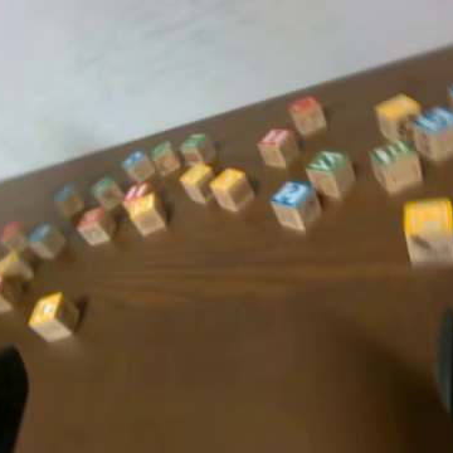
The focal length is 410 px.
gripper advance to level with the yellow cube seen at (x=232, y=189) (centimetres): 31.9
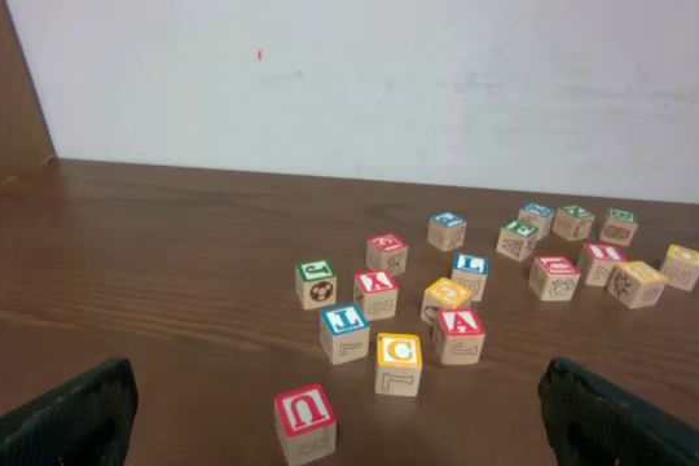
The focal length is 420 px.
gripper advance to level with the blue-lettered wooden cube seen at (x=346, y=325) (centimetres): 17.8
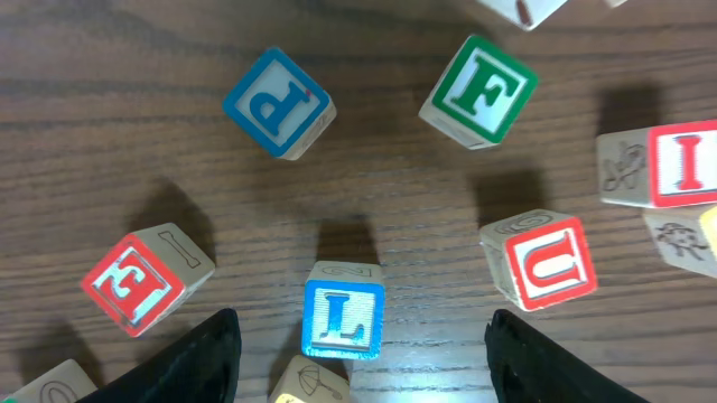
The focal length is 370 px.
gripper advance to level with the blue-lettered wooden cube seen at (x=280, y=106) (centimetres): 6.2
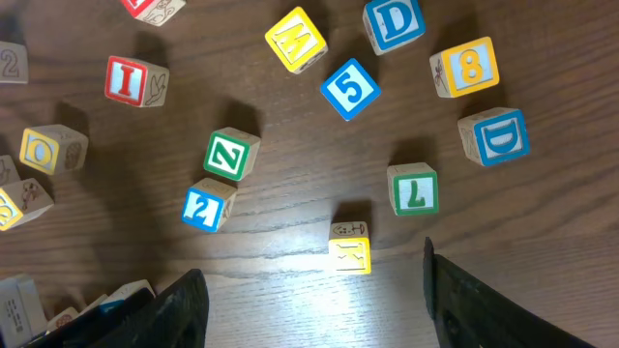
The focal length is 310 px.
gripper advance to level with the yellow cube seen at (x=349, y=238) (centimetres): 11.8
